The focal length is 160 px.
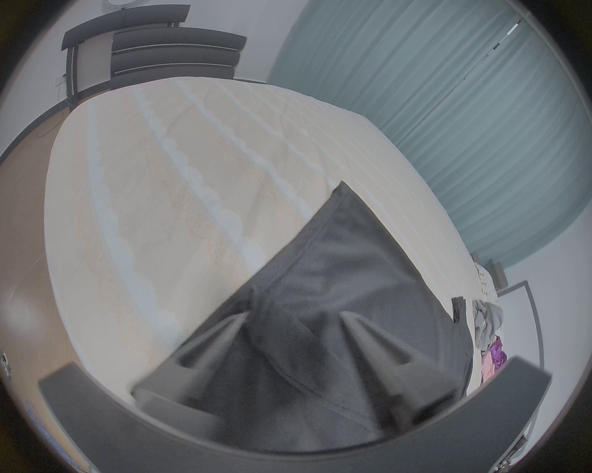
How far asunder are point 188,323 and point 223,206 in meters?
0.09

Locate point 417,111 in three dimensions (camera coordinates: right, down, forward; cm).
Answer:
(101.6, -104.4, 89.9)

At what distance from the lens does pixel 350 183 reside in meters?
0.25

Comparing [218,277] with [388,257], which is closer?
[218,277]

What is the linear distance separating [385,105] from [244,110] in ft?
5.00

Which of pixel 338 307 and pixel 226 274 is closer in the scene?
pixel 226 274

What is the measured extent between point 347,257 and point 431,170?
156.9cm

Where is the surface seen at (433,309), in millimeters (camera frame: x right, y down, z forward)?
(243, 128, 210)

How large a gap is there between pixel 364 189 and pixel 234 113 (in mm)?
254

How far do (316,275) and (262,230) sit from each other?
6.0 cm

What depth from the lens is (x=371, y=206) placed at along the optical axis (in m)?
0.25

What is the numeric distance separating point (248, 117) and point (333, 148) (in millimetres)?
173

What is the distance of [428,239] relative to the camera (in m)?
0.34

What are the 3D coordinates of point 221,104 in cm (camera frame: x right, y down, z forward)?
(-12.0, -21.6, 20.0)

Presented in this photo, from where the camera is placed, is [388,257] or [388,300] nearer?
[388,300]

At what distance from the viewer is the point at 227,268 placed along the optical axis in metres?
0.11

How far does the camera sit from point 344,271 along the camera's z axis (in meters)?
0.15

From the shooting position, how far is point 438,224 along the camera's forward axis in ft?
1.64

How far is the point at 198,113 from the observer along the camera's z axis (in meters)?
0.17

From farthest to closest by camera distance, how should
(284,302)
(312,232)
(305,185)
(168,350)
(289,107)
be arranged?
(289,107) > (305,185) > (312,232) > (284,302) > (168,350)

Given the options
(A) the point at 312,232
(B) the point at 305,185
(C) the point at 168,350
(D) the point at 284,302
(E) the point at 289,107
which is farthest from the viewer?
(E) the point at 289,107

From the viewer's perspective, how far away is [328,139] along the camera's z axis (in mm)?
309

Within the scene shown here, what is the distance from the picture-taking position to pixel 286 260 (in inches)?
5.10
